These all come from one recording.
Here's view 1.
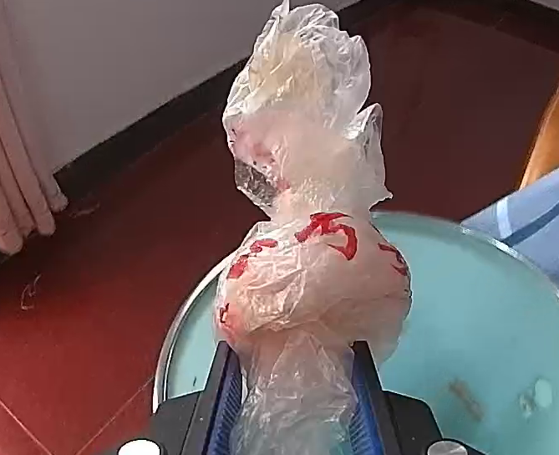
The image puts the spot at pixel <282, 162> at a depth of 12.3 centimeters.
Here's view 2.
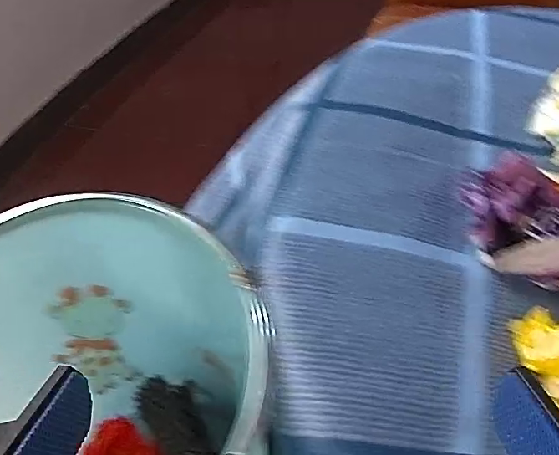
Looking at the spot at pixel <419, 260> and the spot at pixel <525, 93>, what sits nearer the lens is the spot at pixel <419, 260>.
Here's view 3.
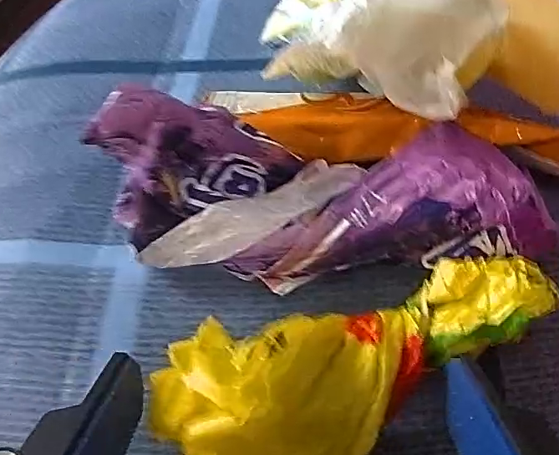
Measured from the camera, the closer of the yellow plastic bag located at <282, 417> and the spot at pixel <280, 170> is the yellow plastic bag located at <282, 417>.
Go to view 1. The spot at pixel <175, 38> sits 127.5 centimeters from the camera.
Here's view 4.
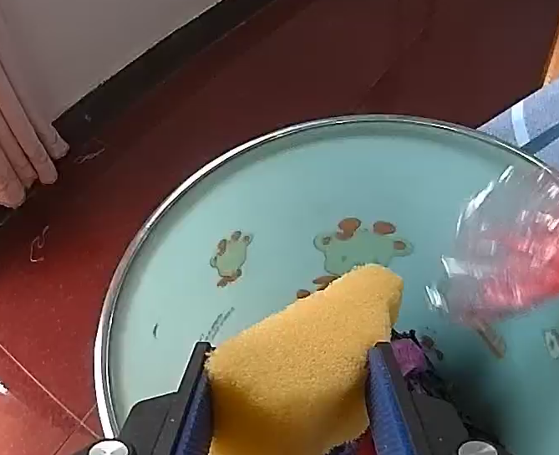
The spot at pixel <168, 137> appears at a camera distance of 118.9 centimeters.
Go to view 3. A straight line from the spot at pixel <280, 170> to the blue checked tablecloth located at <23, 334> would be 9.3 centimeters long.
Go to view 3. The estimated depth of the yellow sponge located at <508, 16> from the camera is 13.6 centimeters.
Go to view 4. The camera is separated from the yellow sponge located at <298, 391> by 10.9 centimeters.
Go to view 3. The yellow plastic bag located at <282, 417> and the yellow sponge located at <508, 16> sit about 12.9 centimeters from each other.
